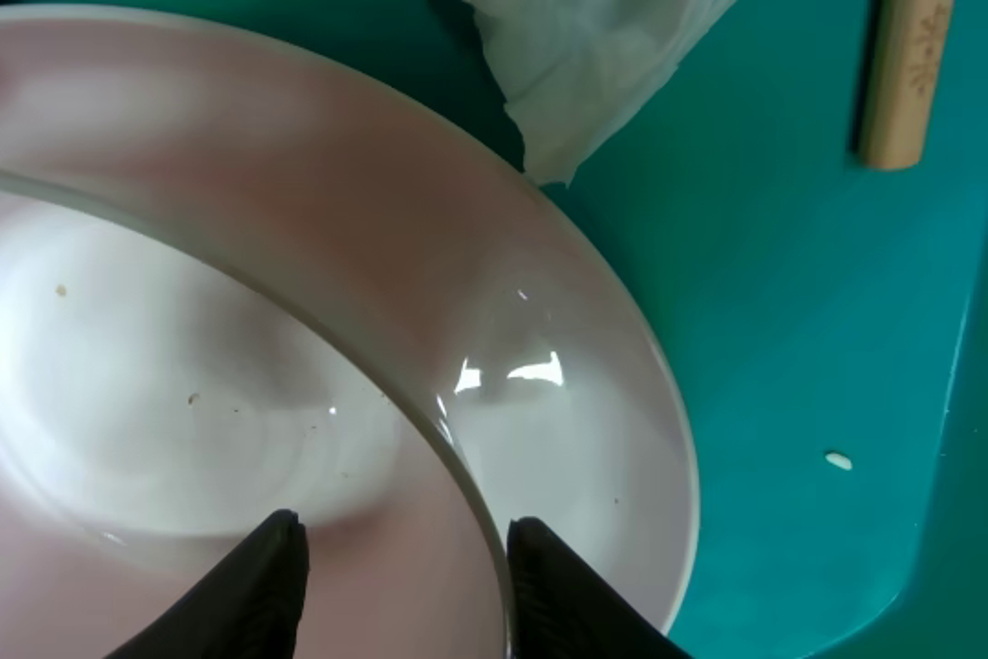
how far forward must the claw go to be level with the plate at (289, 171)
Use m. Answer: Still 0.021m.
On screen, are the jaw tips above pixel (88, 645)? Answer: Yes.
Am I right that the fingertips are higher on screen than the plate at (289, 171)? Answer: No.
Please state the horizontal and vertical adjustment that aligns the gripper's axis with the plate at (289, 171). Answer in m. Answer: Move the gripper 0.017m left and 0.054m up.
